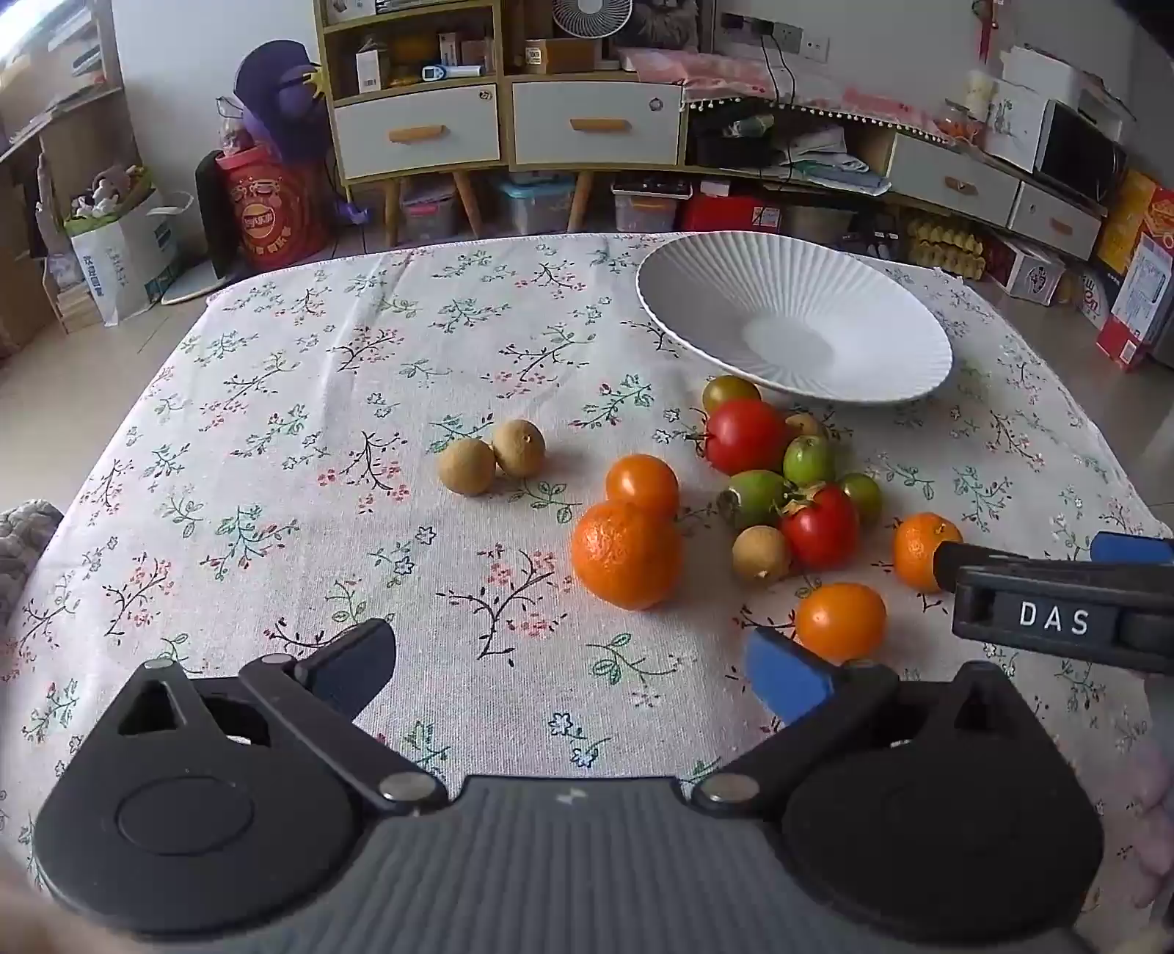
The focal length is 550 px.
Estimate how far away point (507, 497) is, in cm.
25.4
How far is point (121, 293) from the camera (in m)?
1.059
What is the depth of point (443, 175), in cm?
109.5
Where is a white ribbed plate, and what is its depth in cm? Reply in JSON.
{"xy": [792, 316], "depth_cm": 35.5}
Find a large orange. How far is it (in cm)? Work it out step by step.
Location: (625, 555)
Endpoints: (573, 531), (677, 579)
Size in the image = √((677 - 573)² + (579 - 531)²) = 115 px
Real size ≈ 4.4 cm
Depth = focal length · real size / size in the image = 550 · 4.4 / 115 = 21.0 cm
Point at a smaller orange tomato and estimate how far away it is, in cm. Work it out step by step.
Location: (637, 478)
Endpoints: (609, 470), (679, 495)
Size in the image = √((679 - 609)² + (495 - 470)²) = 74 px
Real size ≈ 3.2 cm
Depth = focal length · real size / size in the image = 550 · 3.2 / 74 = 23.8 cm
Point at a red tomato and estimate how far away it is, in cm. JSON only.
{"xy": [748, 435], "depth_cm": 24.6}
